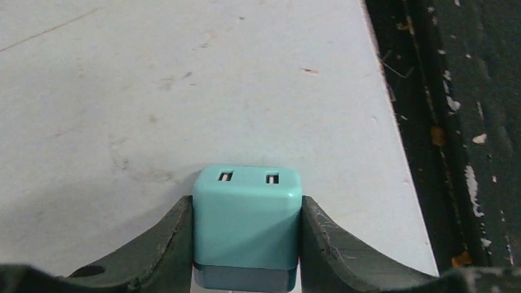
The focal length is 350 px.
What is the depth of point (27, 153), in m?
0.166
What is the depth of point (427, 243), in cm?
15.5
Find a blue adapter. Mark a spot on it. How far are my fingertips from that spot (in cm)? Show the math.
Where the fingertips would meet: pixel (249, 204), depth ≈ 14.9 cm
Blue adapter: pixel (246, 197), depth ≈ 12.5 cm
Ahead = object depth − fingertip depth = 12.5 − 14.9 = -2.4 cm
Right of the fingertips ≈ -0.1 cm
Down from the fingertips ≈ -0.5 cm
Distance = √(ahead² + right² + down²) = √((-2.4)² + (-0.1)² + (-0.5)²) = 2.5 cm
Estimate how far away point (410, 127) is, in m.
0.142
